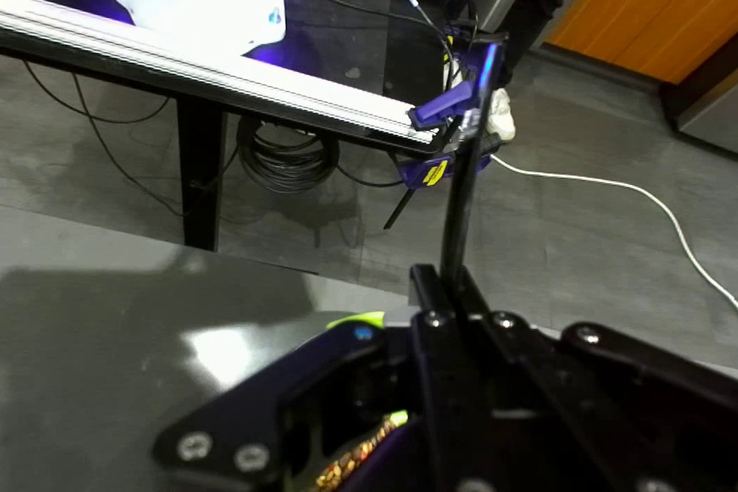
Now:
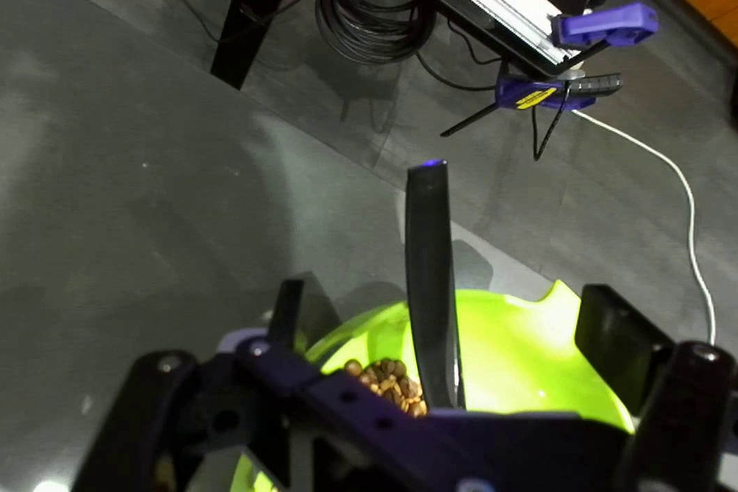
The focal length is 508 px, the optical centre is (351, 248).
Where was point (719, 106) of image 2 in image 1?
[657, 126]
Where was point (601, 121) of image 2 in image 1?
[554, 173]
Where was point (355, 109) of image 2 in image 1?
[325, 234]
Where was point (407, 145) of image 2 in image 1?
[384, 249]
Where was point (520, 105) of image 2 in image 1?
[428, 182]
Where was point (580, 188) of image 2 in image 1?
[559, 236]
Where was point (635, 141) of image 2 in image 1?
[592, 179]
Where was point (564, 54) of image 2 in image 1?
[430, 134]
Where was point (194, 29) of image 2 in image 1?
[166, 213]
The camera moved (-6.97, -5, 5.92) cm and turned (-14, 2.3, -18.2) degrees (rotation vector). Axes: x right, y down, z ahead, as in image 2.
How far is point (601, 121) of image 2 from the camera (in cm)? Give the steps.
Same point in image 1: (554, 173)
Lens distortion: small
Corrected for the turn = (554, 173) rotated by (14, -2.3, 18.2) degrees = (574, 112)
Disparity in x = 574 - 601 = -27 px
Pixels from centre = 574 - 351 = 223 px
Depth = (focal length * move right - pixels from centre * move ahead) / disparity = (508 * (-6.97) - 223 * 5.92) / (-27) = (-3540.76 - 1320.16) / (-27) = -4860.92 / (-27) = 180.0 cm
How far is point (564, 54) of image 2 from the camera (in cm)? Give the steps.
Same point in image 1: (430, 134)
Lens distortion: small
Corrected for the turn = (430, 134) rotated by (14, -2.3, 18.2) degrees = (470, 28)
Disparity in x = 470 - 564 = -94 px
Pixels from centre = 470 - 351 = 119 px
Depth = (focal length * move right - pixels from centre * move ahead) / disparity = (508 * (-6.97) - 119 * 5.92) / (-94) = (-3540.76 - 704.48) / (-94) = -4245.24 / (-94) = 45.2 cm
